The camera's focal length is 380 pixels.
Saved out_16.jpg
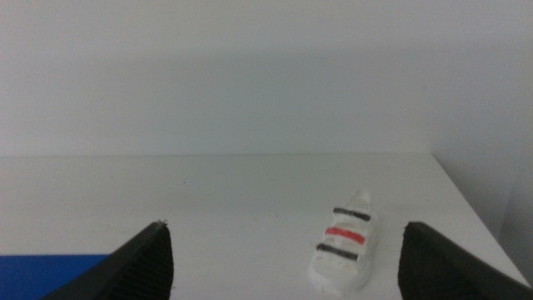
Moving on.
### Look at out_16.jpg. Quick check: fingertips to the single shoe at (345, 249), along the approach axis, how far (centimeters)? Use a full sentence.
The fingertips would come level with the single shoe at (345, 249) after a forward move of 20.3 centimetres.

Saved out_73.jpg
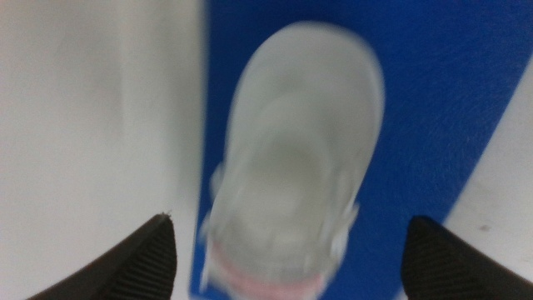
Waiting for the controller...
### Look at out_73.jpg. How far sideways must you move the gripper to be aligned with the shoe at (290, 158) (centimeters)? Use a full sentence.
The off-center distance of the shoe at (290, 158) from the gripper centerline is 0.4 centimetres to the right.

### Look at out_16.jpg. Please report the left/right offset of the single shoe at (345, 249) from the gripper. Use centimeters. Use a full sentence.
Measured left/right from the fingertips, the single shoe at (345, 249) sits 6.9 centimetres to the right.

